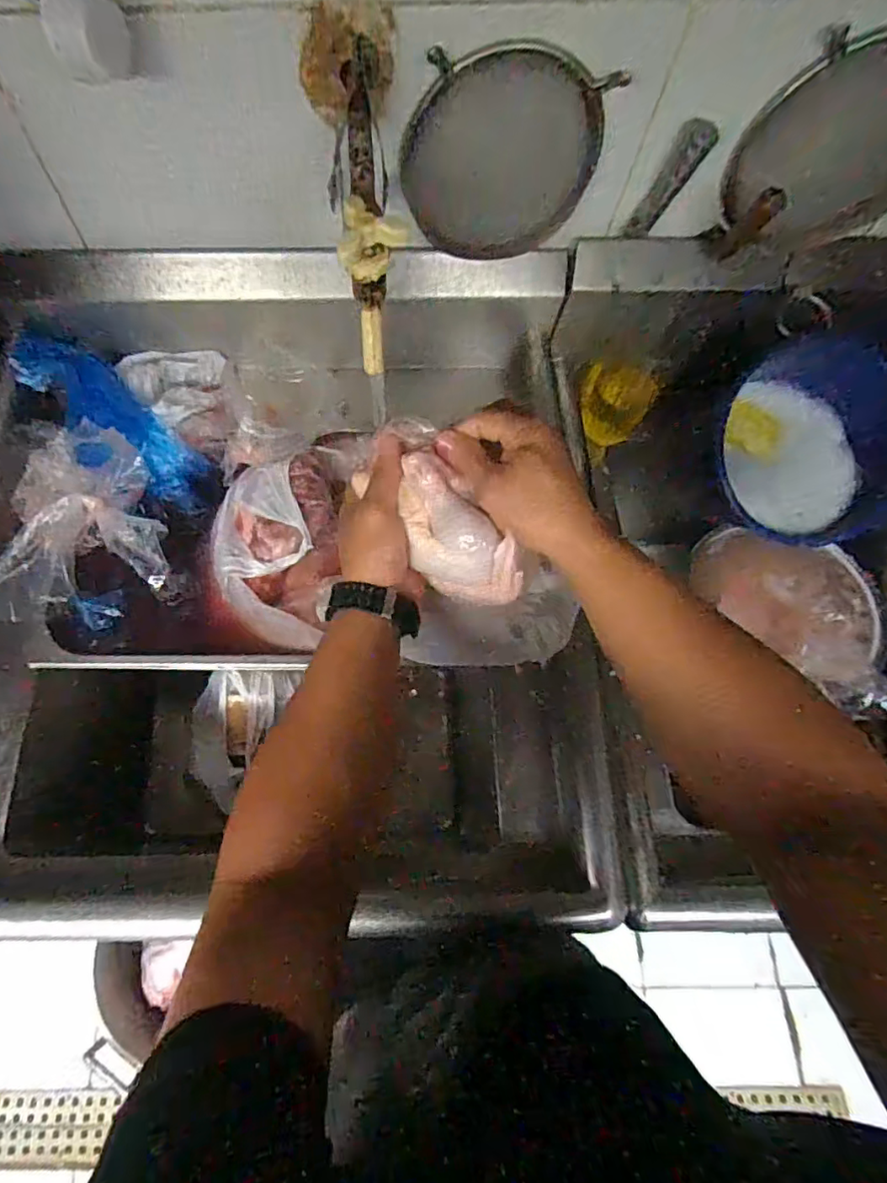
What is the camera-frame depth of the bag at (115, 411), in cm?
69.2
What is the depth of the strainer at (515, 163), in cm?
56.7
